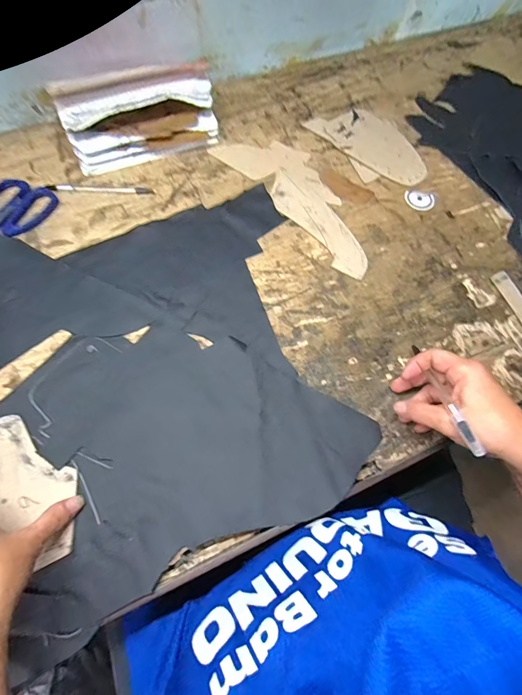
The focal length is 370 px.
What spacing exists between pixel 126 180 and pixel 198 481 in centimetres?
39.8

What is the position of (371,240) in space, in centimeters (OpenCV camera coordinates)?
(14.1, -13.8, 47.4)

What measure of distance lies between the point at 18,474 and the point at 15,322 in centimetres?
16.3

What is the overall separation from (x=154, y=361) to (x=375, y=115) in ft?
1.69

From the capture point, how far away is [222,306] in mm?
419

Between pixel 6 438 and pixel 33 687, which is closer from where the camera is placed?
pixel 6 438

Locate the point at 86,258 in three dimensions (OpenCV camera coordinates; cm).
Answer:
(-20.9, -10.6, 44.2)

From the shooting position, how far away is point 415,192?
510 millimetres

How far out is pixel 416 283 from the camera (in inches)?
17.77

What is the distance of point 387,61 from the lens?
2.060 feet

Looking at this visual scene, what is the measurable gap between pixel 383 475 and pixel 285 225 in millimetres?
318

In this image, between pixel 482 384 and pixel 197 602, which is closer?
pixel 482 384

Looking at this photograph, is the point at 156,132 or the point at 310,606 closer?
the point at 310,606

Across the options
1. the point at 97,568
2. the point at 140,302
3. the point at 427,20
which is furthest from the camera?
the point at 427,20

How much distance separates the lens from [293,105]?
57.4 centimetres

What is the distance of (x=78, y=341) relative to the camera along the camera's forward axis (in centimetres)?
39.5

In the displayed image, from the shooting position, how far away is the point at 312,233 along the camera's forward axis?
472mm

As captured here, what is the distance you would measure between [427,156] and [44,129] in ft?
1.80

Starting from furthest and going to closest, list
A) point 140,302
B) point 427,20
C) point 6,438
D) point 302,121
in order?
point 427,20
point 302,121
point 140,302
point 6,438

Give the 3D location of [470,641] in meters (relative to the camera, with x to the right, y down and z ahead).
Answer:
(0.105, 0.147, 0.185)

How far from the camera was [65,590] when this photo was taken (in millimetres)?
299

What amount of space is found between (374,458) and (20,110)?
65.4 centimetres

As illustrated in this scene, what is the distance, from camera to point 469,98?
0.59 metres
